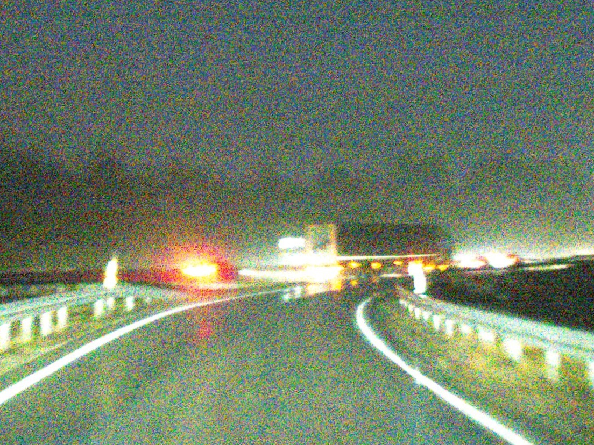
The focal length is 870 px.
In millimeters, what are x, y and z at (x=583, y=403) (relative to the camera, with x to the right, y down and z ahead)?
(2712, 1638, 8345)

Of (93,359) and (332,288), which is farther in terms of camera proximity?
(332,288)

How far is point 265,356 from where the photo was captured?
44.2 feet

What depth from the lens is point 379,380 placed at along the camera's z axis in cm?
1092

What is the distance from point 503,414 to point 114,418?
381 centimetres

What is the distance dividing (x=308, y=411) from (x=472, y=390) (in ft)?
8.49

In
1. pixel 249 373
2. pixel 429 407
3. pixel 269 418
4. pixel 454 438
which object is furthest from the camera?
pixel 249 373

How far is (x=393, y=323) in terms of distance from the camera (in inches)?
756

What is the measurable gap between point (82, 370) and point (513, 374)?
5.39 meters

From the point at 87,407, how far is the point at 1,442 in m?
1.54

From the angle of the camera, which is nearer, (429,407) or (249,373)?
(429,407)

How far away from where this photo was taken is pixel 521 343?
12953 millimetres

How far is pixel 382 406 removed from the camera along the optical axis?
9.09 m

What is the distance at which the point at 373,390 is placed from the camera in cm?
985

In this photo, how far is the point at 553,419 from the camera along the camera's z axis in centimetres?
842

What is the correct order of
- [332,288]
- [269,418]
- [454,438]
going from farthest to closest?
1. [332,288]
2. [269,418]
3. [454,438]

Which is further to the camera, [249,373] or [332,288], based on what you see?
[332,288]

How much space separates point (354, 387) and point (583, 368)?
2854mm

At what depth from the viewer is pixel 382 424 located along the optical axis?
806 centimetres

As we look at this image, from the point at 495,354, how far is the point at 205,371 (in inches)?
163

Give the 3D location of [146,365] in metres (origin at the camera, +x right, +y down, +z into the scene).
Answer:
(-2.10, 1.90, 11.93)

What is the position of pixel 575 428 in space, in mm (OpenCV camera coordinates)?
(2492, 1760, 7859)

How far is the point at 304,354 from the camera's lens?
13631 millimetres
